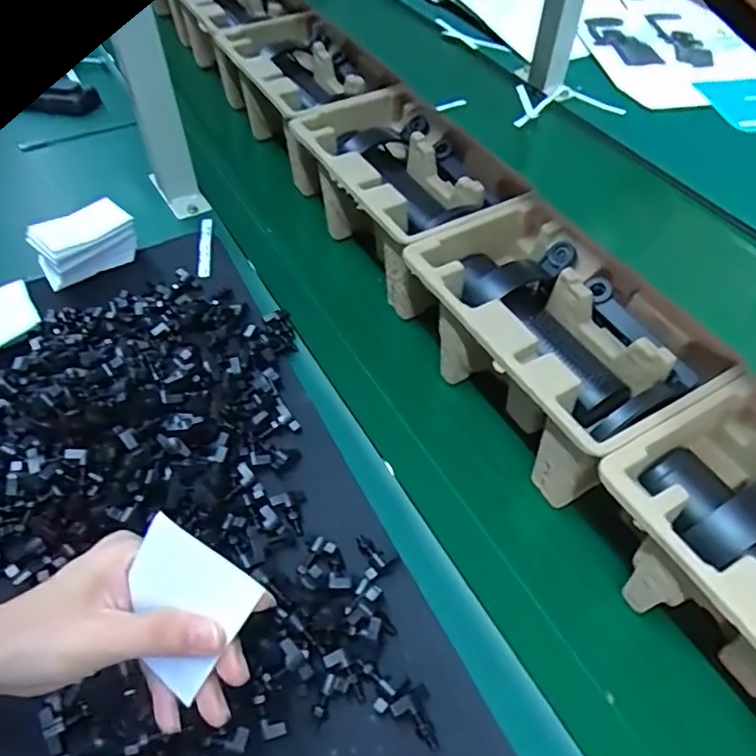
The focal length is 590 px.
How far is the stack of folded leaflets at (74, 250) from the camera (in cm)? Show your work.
Edges: (37, 259), (133, 220)
Actual size ≈ 10.5 cm
Size in the image = √((133 - 37)² + (259 - 220)²) = 104 px
Distance = focal length · actual size / size in the image = 590 · 10.5 / 104 = 59.6 cm
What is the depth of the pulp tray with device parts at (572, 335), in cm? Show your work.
Edges: (404, 250), (598, 482)
Actual size ≈ 24.4 cm
Size in the image = √((598 - 404)² + (482 - 250)²) = 302 px
Distance = focal length · actual size / size in the image = 590 · 24.4 / 302 = 47.7 cm
